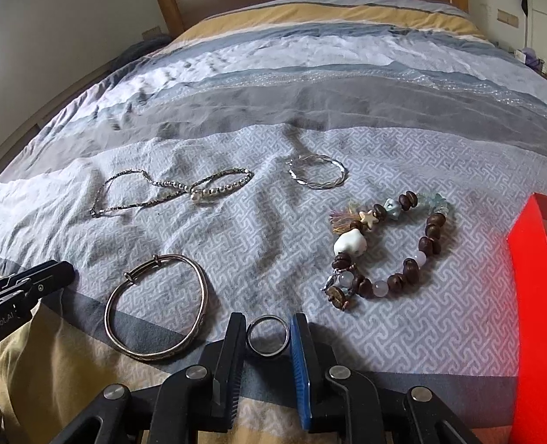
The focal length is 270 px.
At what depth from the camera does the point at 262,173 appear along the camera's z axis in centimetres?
19.4

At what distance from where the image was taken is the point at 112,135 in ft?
1.146

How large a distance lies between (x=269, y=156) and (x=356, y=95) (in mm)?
142

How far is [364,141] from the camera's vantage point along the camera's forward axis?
0.199 m

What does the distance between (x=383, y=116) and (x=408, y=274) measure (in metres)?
0.167

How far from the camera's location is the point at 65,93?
1180 millimetres

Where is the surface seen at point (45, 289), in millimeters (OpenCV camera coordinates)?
(-167, 44, 140)

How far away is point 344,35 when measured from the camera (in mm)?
593

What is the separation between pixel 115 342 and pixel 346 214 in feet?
0.504

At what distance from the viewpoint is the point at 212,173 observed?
0.209 m

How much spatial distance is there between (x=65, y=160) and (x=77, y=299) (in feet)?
1.174

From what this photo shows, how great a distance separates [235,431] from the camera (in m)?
0.087

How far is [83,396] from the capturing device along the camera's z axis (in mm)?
99

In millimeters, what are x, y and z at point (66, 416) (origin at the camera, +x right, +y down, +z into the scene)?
(-121, 108, 89)

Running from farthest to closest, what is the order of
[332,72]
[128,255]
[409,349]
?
1. [332,72]
2. [128,255]
3. [409,349]

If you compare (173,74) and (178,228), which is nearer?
(178,228)

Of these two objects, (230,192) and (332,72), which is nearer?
(230,192)

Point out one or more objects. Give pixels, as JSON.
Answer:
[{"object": "wooden bead bracelet", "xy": [393, 247]}, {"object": "plain silver ring", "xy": [268, 334]}, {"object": "beaded chain necklace", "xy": [183, 188]}, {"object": "twisted silver bangle", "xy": [316, 171]}, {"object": "large metal bangle", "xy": [158, 306]}, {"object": "red box", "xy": [532, 348]}]
